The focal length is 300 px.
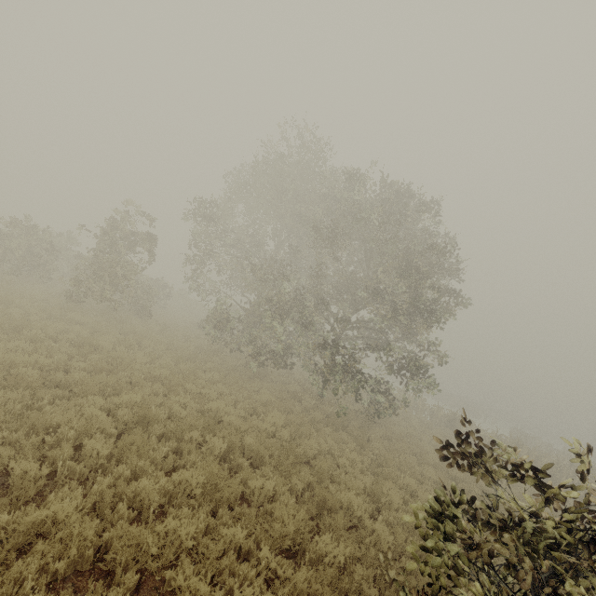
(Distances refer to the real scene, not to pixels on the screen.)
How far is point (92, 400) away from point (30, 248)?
1571 centimetres

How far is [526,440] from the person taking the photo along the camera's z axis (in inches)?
1184

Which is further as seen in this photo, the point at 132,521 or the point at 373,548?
the point at 373,548

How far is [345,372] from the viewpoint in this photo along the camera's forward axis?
12.8 metres

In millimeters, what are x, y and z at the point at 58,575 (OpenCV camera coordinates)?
(-2931, 3386, 3643)

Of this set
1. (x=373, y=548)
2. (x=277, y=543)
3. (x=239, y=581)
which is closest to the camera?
(x=239, y=581)

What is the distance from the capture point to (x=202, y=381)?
11.5m

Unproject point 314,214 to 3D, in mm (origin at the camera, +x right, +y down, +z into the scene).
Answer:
(919, -4702, 16812)

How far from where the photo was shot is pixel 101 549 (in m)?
4.22

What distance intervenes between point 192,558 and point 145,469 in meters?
1.90

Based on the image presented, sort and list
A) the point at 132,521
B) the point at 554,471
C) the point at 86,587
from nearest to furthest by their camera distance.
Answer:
1. the point at 86,587
2. the point at 132,521
3. the point at 554,471

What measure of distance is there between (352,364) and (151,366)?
26.2ft

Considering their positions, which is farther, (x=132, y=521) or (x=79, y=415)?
(x=79, y=415)

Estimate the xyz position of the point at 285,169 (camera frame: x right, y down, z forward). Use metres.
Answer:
(-0.75, -7.74, 17.88)

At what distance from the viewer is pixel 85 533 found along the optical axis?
3842 millimetres

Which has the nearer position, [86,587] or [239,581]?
[86,587]

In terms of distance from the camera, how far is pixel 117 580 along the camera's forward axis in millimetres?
3830

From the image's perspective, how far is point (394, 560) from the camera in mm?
5195

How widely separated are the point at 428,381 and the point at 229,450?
8.12 metres

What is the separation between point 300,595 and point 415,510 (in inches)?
81.4

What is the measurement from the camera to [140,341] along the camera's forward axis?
14578 millimetres

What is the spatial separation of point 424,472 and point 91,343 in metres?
13.3
